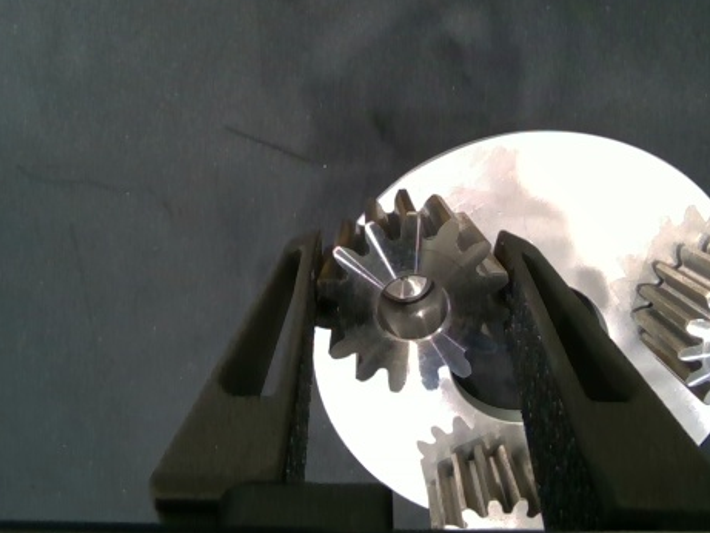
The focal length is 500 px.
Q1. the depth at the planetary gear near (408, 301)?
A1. 11.4 centimetres

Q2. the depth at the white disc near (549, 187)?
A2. 14.3 centimetres

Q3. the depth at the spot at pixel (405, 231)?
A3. 10.5 centimetres

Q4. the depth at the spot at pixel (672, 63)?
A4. 13.8 centimetres

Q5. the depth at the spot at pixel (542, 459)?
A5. 8.9 centimetres

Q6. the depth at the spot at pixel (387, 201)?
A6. 13.9 centimetres

